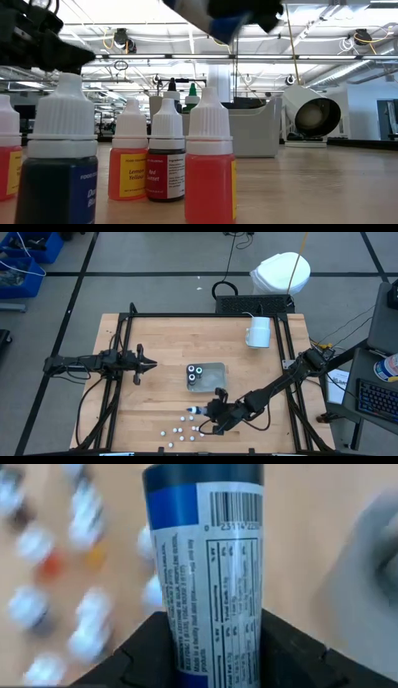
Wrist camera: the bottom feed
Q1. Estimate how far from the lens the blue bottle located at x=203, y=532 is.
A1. 7.6 cm.

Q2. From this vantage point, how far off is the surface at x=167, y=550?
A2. 8.1 cm.

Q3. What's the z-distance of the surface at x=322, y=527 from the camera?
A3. 28.0 cm.

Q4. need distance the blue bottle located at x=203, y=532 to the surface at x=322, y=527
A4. 23.0 cm.

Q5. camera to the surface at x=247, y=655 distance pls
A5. 8.3 cm.

